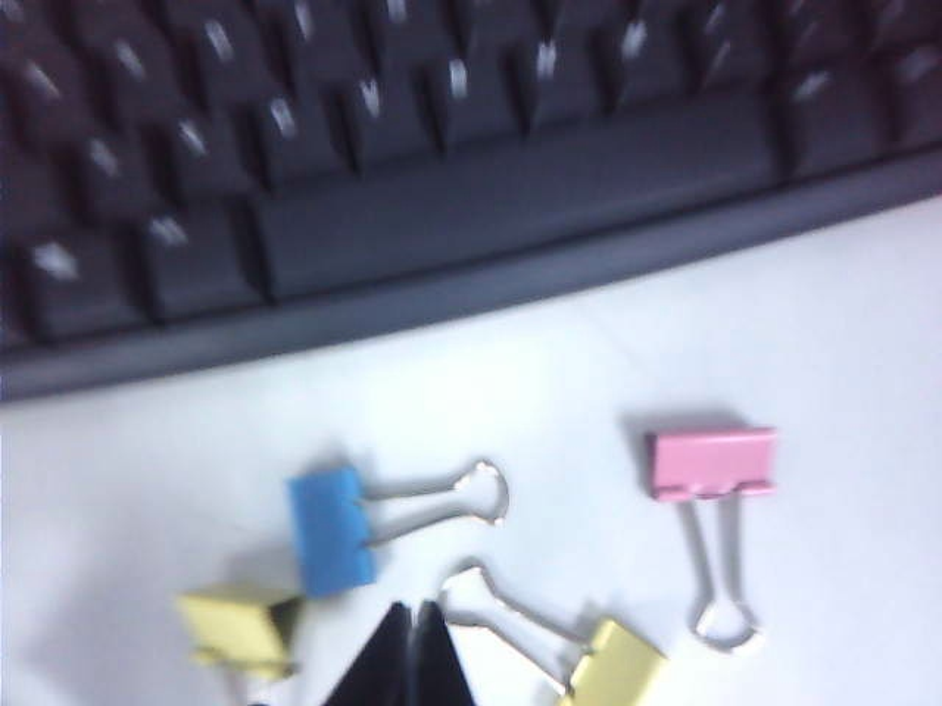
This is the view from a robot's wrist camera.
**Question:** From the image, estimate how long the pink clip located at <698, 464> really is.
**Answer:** 2.5 centimeters

